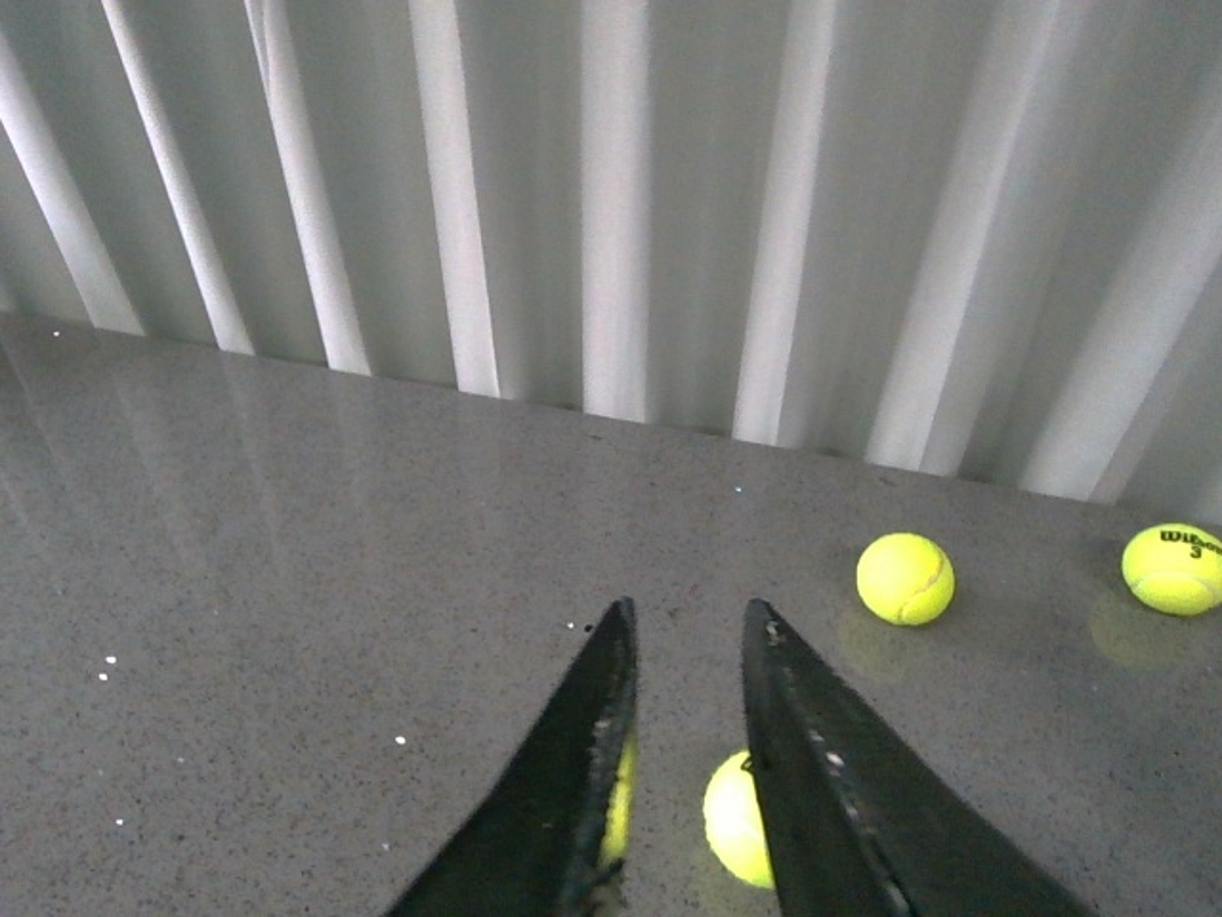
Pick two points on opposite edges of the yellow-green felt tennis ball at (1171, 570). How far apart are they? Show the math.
Physical size: about 6.7 cm
Edge pixels: (1171, 524), (1171, 614)
Size in the image = 614 - 524 = 90 px
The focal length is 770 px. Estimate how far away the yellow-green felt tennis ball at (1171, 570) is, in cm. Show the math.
Distance from the camera = focal length * physical size / size in the image = 770 * 6.7 / 90 = 57.3 cm
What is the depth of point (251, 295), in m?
0.822
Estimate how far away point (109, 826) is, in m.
0.410
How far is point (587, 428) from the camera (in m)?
0.770
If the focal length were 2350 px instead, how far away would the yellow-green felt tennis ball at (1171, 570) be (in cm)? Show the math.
Distance from the camera = focal length * physical size / size in the image = 2350 * 6.7 / 90 = 174.9 cm
